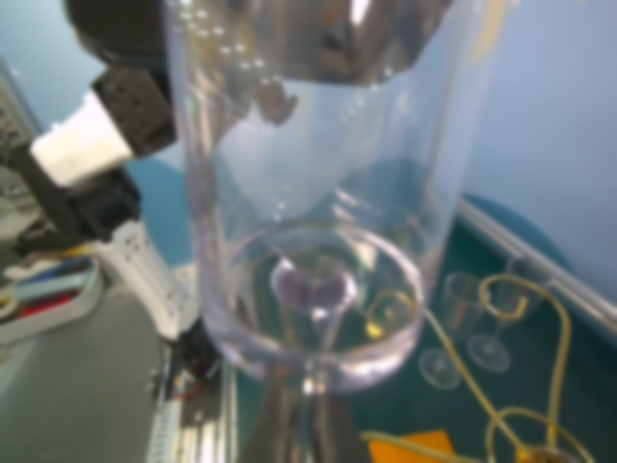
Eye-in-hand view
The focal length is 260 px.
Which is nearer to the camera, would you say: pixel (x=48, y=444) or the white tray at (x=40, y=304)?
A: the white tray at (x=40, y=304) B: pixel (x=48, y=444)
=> B
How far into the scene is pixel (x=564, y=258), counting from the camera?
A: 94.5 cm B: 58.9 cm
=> B
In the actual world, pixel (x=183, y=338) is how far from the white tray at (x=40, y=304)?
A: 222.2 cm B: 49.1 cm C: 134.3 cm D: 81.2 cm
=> B
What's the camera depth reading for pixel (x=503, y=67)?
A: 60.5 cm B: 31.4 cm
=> A
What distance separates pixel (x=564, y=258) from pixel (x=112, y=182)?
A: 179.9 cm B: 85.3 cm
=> B
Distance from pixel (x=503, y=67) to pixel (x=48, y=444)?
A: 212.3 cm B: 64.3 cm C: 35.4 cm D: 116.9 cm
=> D
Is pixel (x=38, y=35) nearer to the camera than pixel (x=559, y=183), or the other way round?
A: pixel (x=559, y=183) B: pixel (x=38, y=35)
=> B
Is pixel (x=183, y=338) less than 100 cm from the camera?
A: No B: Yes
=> B
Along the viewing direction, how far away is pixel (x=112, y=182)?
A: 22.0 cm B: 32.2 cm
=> B
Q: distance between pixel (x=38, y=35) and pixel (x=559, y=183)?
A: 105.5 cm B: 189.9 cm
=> A
